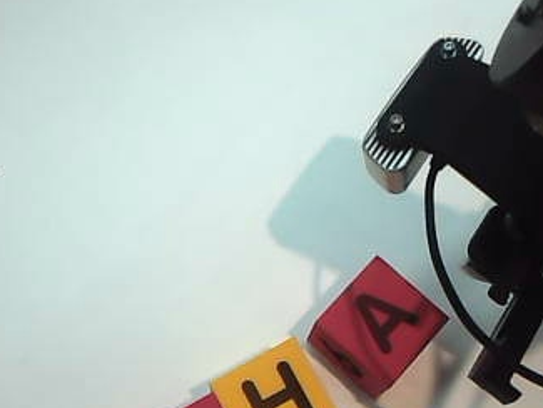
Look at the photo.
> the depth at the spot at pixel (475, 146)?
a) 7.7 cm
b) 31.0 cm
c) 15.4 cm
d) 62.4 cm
b
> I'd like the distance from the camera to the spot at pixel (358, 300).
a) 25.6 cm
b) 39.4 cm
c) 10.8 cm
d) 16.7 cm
b
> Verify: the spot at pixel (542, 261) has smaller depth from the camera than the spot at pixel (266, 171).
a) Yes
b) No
a
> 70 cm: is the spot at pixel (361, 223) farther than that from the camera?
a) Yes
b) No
b
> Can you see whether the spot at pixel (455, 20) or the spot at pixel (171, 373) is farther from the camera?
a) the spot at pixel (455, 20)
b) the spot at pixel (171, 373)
a
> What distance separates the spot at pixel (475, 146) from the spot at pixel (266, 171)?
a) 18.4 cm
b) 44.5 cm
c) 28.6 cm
a
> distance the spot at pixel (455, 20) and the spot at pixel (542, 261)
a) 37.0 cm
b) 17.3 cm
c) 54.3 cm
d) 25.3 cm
d
